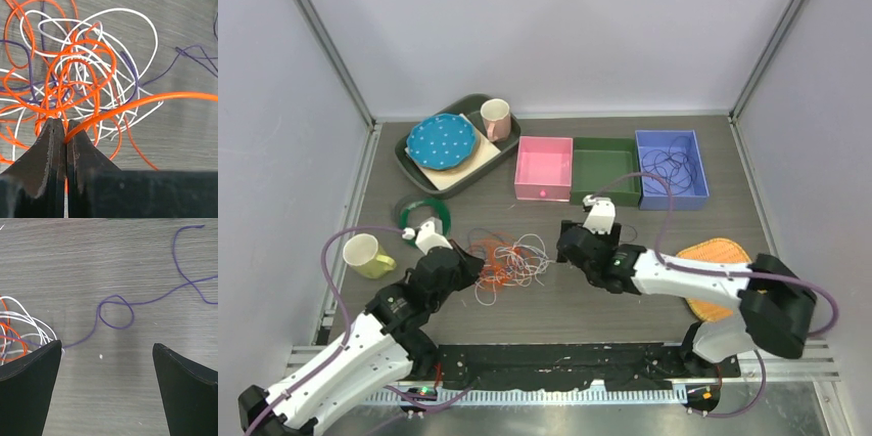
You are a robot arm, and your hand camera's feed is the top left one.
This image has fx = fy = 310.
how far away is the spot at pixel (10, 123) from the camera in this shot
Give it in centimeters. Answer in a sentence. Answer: From the lens, the spot at pixel (10, 123) is about 25.0 centimeters away.
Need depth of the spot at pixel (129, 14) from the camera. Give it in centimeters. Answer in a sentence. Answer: The distance between the lens and the spot at pixel (129, 14) is 33.2 centimeters.
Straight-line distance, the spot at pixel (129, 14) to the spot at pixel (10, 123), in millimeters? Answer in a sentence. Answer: Measured point to point, the spot at pixel (129, 14) and the spot at pixel (10, 123) are 176 millimeters apart.
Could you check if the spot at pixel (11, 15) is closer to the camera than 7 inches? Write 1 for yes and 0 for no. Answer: 0
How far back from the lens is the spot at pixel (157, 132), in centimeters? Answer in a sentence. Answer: The estimated depth of the spot at pixel (157, 132) from the camera is 37.5 centimeters.
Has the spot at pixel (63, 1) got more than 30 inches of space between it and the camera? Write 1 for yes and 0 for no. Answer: 0
